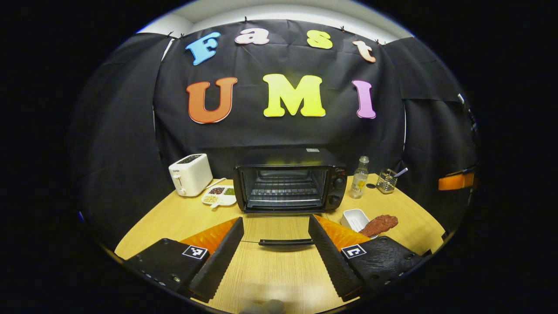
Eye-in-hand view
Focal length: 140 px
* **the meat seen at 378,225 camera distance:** 23.4cm
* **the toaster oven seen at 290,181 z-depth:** 55.7cm
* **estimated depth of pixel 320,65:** 61.7cm
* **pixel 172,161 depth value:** 68.7cm
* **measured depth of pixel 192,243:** 7.5cm
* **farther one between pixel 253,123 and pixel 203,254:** pixel 253,123
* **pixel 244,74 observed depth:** 61.3cm
